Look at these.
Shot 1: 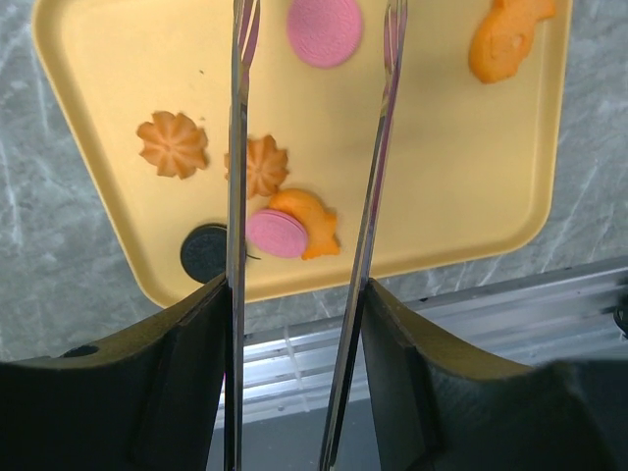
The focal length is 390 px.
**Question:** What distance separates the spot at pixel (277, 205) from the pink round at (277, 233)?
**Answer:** 1.9 cm

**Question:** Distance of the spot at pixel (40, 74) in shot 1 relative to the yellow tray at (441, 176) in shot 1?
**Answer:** 26.4 cm or so.

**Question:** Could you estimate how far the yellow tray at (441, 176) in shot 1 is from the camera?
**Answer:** The camera is 27.4 cm from the yellow tray at (441, 176) in shot 1.

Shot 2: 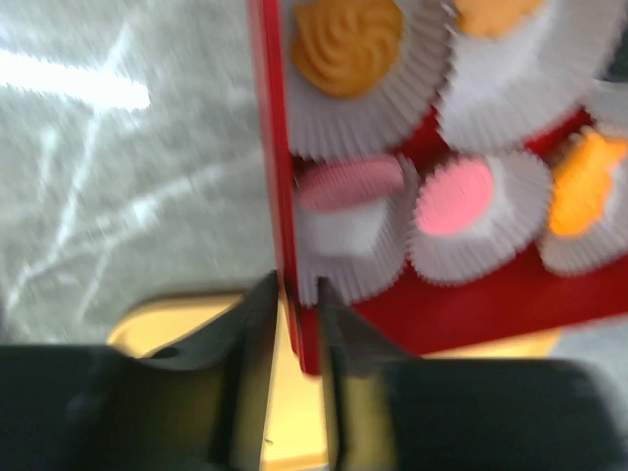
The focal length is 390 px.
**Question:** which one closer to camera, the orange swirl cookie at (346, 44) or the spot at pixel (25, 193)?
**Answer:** the orange swirl cookie at (346, 44)

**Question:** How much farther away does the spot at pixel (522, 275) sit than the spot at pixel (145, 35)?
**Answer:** The spot at pixel (522, 275) sits 7.7 cm further back.

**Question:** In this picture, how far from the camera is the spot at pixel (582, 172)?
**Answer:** 18.3 cm from the camera.

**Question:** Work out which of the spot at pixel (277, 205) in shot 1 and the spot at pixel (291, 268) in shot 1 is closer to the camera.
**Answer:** The spot at pixel (277, 205) in shot 1, I think.

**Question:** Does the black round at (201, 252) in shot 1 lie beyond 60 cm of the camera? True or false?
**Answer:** false

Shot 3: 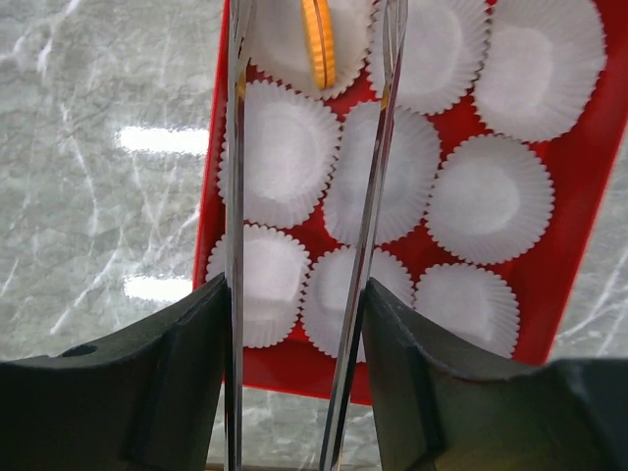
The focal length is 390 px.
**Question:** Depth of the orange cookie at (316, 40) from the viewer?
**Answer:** It's about 19.9 cm away.

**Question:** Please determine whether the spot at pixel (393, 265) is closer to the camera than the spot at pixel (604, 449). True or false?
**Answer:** false

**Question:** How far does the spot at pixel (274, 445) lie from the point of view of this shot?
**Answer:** 29.5 cm, roughly.

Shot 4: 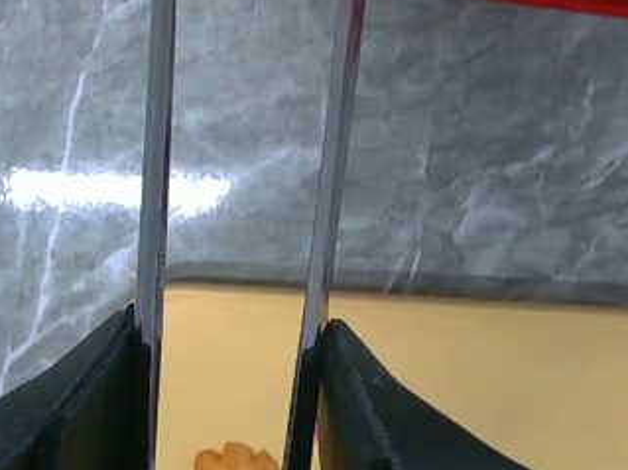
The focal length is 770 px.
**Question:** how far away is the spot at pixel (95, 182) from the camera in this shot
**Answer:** 28.1 cm, roughly.

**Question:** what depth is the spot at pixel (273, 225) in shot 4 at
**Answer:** Roughly 28.5 cm from the viewpoint.

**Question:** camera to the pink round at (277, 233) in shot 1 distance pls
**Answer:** The pink round at (277, 233) in shot 1 sits about 26.1 cm away.

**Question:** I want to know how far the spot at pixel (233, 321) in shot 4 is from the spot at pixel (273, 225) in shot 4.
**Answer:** 4.2 cm

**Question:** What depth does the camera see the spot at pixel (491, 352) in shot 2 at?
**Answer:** Its depth is about 29.9 cm.

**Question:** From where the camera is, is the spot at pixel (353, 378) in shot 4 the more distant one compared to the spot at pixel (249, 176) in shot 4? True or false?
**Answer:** false

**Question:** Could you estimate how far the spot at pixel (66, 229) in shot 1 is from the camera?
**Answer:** Estimated at 27.0 cm.

